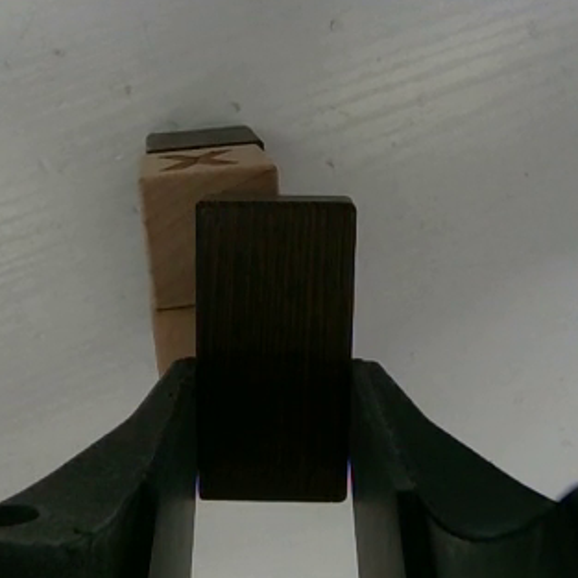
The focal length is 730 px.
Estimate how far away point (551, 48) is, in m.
0.214
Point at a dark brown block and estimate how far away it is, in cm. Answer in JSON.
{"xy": [276, 257], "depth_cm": 13.5}
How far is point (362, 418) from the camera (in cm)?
10.6
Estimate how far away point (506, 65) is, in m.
0.213
